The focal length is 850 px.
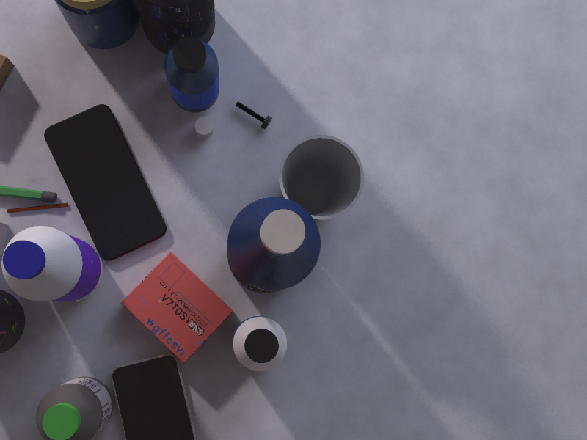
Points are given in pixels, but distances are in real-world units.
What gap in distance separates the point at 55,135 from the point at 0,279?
156 mm

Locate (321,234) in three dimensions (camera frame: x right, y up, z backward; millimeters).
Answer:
(29, -15, -878)

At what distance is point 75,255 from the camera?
71.5cm

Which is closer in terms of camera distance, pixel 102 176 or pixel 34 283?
pixel 34 283

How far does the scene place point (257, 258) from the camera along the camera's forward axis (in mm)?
644

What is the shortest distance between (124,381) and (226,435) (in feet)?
0.379

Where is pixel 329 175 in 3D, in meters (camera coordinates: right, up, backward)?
(0.038, 0.046, -0.878)

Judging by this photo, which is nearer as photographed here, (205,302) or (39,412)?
(39,412)

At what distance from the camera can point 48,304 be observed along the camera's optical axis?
0.850 m

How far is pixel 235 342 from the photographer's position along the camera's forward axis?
774 millimetres

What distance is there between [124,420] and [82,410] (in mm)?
101

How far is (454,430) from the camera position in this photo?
2.849ft

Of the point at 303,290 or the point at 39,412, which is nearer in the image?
the point at 39,412

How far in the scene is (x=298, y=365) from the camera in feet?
2.831

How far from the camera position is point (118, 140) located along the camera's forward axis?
0.863 m

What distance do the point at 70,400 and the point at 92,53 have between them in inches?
14.13

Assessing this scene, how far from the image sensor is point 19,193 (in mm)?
849
